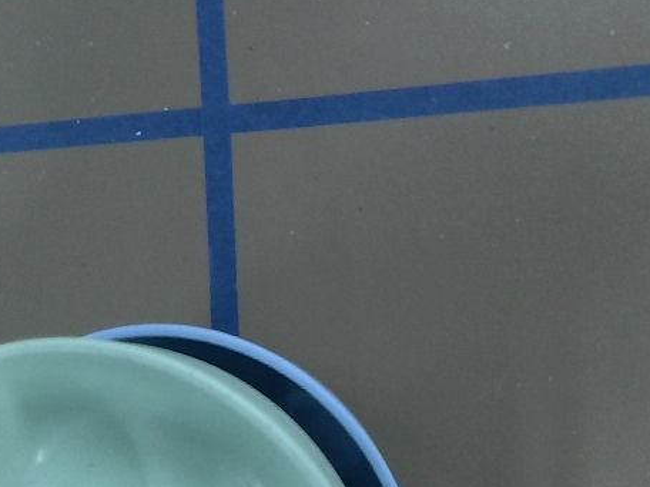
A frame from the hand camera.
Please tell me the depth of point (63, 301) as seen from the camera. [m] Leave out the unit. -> 0.237
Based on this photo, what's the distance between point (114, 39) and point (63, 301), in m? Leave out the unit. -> 0.096
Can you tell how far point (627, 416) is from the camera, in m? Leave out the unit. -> 0.205
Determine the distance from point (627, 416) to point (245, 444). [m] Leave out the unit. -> 0.120
